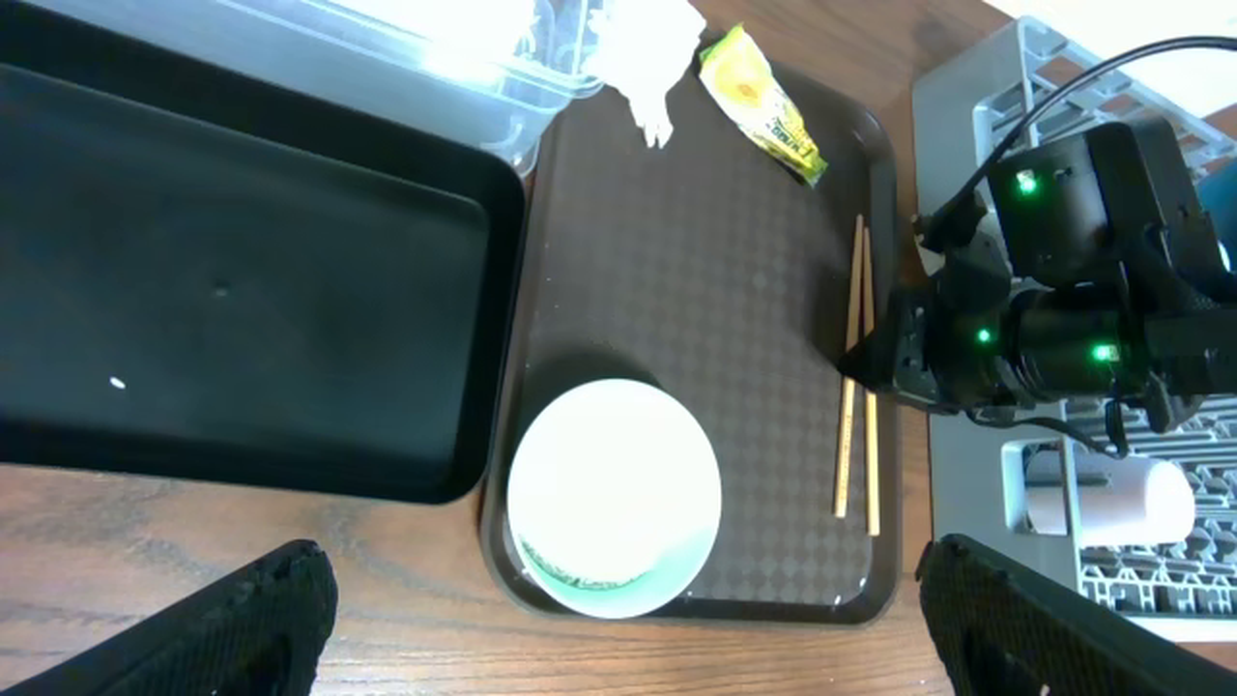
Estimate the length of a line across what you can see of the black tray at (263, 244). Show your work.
Real size: about 18.9 cm
Edges: (226, 481), (265, 86)
Size in the image = sqrt((265 - 226)^2 + (481 - 86)^2) = 397 px
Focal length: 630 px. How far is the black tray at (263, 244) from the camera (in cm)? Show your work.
Distance from the camera = focal length * real size / size in the image = 630 * 18.9 / 397 = 30.0 cm
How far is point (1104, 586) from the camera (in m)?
0.53
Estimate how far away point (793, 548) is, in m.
0.41
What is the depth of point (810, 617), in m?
0.41
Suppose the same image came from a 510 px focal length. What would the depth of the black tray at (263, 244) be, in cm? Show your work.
Distance from the camera = focal length * real size / size in the image = 510 * 18.9 / 397 = 24.3 cm
